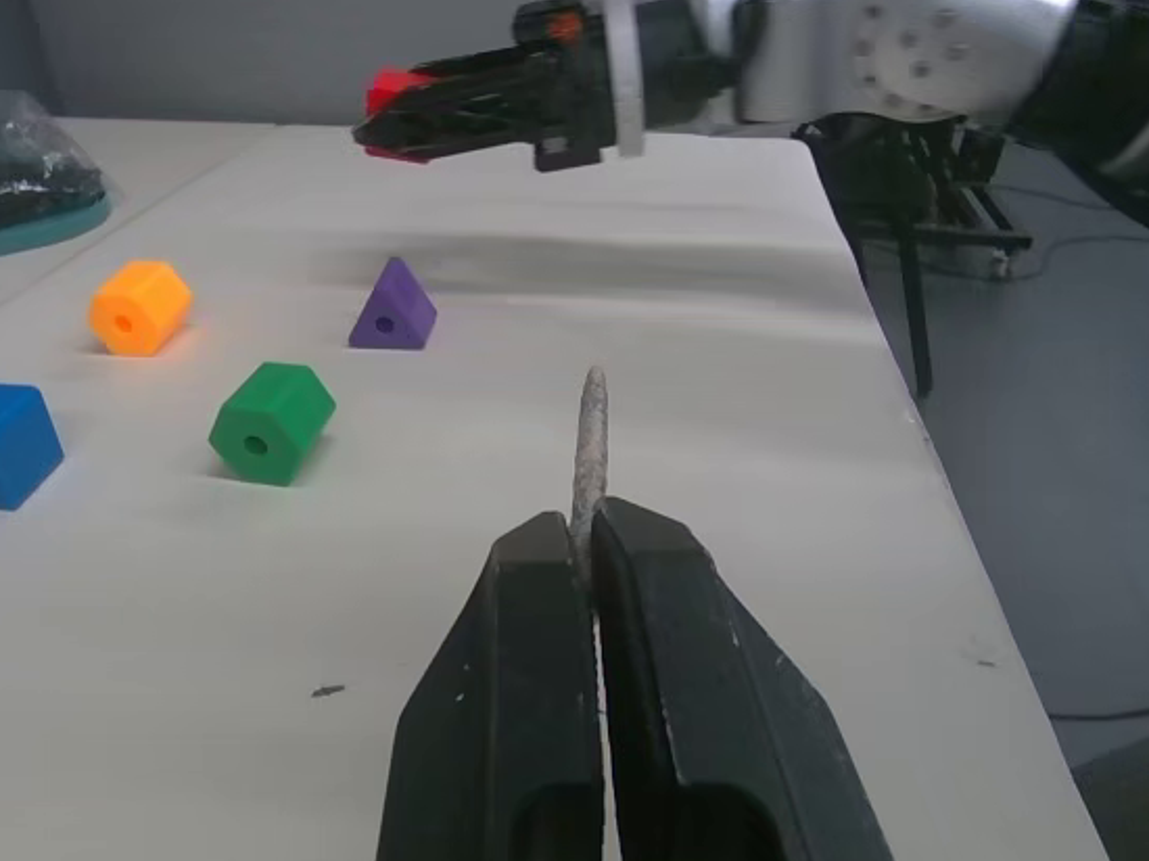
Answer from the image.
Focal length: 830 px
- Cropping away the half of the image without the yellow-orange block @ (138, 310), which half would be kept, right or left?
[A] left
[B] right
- A
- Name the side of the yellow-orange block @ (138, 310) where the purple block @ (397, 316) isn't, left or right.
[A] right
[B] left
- B
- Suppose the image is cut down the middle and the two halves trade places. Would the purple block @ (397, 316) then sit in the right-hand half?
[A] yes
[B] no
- A
